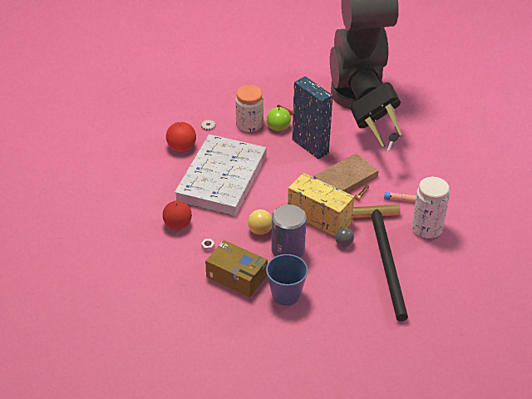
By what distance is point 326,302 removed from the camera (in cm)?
205.6

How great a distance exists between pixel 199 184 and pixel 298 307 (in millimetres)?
411

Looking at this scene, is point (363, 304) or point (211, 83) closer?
point (363, 304)

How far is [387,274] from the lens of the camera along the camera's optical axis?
2086mm

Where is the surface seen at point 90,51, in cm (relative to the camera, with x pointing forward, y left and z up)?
(270.1, 48.7, 41.1)

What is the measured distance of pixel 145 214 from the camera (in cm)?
224.0

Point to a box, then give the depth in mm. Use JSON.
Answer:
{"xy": [236, 268], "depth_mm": 2054}

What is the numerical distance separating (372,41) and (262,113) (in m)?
0.324

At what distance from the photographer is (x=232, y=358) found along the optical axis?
1949 millimetres

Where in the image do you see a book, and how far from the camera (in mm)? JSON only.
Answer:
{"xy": [221, 174], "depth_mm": 2293}

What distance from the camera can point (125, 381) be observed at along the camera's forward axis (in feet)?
6.257

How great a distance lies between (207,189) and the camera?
2256mm

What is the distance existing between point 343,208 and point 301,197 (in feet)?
0.336

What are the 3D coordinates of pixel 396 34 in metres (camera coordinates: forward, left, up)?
(2.769, -0.369, 0.469)

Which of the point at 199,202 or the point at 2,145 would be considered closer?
the point at 199,202

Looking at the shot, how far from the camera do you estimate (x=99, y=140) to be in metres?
2.427

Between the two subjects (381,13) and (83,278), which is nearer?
(83,278)

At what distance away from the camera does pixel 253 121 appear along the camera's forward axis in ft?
7.955

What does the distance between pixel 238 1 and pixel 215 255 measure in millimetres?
1074
